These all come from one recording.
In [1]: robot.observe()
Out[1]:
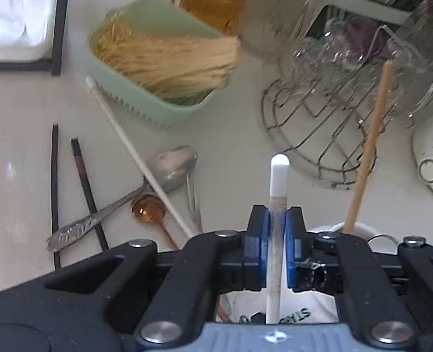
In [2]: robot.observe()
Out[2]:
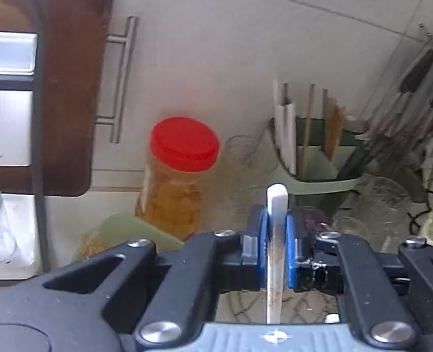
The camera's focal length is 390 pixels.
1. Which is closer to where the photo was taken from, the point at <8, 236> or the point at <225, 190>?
That would be the point at <8, 236>.
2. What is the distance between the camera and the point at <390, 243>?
About 0.534 metres.
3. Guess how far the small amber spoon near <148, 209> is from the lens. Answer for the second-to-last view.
0.348 metres, roughly.
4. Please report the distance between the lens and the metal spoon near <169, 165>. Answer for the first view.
The depth is 0.366 metres.
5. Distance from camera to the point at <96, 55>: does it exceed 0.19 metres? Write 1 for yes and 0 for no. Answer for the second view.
1
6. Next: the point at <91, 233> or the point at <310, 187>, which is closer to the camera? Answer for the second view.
The point at <91, 233> is nearer the lens.
